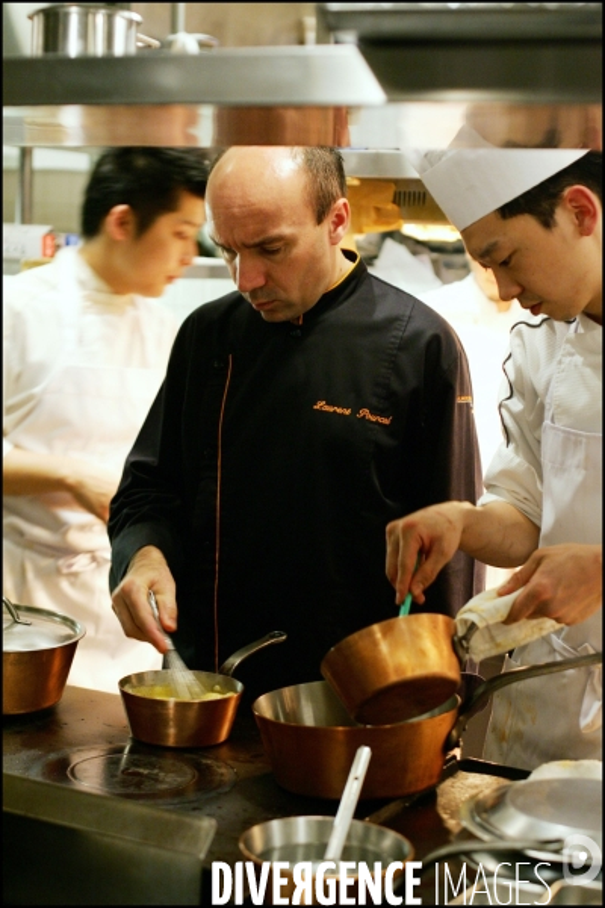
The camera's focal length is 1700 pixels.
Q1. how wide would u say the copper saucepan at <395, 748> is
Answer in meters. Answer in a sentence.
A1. Width-wise, the copper saucepan at <395, 748> comes in at 0.216 m.

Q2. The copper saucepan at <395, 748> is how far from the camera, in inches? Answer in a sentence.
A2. Seen from the camera, the copper saucepan at <395, 748> lies at a depth of 80.7 in.

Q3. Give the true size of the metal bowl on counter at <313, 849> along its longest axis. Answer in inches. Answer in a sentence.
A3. Judging from the image, the metal bowl on counter at <313, 849> is about 7.7 in long.

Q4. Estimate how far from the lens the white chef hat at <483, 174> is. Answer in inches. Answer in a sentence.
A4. From the viewpoint of this photo, the white chef hat at <483, 174> is 87.5 in away.

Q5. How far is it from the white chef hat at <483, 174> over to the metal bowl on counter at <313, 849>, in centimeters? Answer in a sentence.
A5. The real-world distance between the white chef hat at <483, 174> and the metal bowl on counter at <313, 849> is approximately 89.6 cm.

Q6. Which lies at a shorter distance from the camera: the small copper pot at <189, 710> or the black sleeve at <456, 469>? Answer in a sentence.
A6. Of the small copper pot at <189, 710> and the black sleeve at <456, 469>, the one in front from the camera's view is the small copper pot.

